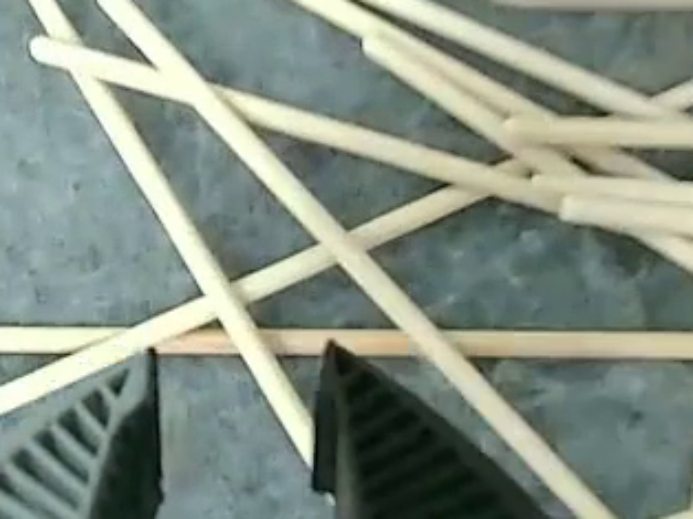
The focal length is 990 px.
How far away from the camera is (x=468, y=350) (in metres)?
0.213

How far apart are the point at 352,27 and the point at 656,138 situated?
68 millimetres

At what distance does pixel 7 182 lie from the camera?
21.7cm

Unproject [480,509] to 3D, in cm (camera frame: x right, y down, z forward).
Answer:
(1.3, 2.5, 10.2)

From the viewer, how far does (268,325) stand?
214 mm

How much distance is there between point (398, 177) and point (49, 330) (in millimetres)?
83

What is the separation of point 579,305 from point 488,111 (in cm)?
4.5

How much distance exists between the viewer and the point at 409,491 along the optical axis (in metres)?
0.105

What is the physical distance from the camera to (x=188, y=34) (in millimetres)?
218

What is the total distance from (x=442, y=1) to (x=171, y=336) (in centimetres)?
9.4

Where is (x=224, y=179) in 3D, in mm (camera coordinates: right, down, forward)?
(-27, -17, 217)

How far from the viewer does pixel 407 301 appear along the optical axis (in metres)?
0.204

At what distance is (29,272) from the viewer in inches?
8.49

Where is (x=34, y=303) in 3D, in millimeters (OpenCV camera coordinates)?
(-69, 10, 215)

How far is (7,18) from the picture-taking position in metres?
0.219

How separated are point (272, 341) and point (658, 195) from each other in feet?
0.276

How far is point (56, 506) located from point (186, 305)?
0.374ft

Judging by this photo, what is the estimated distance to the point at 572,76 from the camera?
8.45 inches
